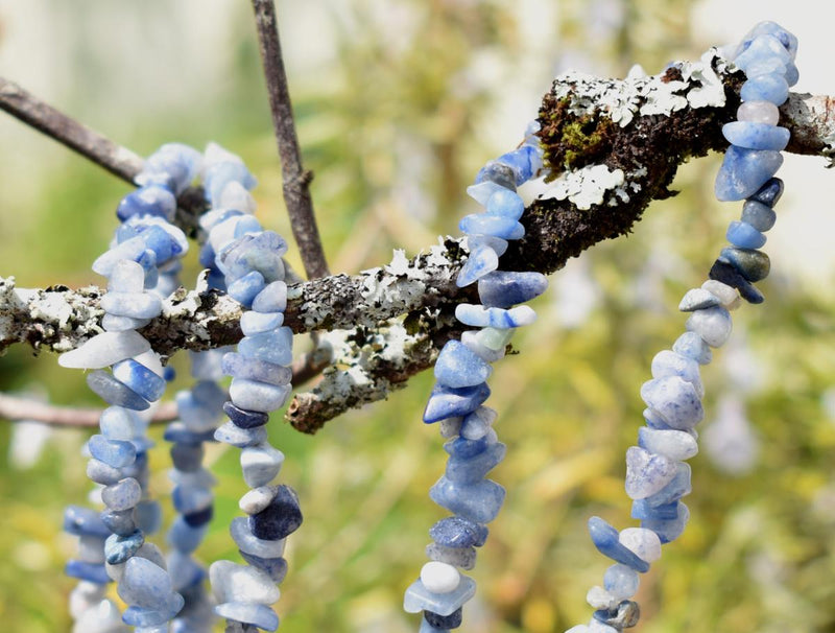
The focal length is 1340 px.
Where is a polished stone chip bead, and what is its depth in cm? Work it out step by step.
Pixel: (104, 350)
Endpoints: (58, 362), (145, 340)
Apparent size = sqrt((145 - 58)^2 + (362 - 340)^2) = 90 px
True size: about 1.1 cm
Depth = focal length * true size / apparent size = 1340 * 1.1 / 90 = 16.4 cm
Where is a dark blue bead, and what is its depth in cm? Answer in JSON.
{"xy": [458, 533], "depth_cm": 17.2}
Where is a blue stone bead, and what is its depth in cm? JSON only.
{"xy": [470, 498], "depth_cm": 17.2}
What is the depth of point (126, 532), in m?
0.180
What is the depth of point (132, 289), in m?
0.172
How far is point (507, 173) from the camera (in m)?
0.174
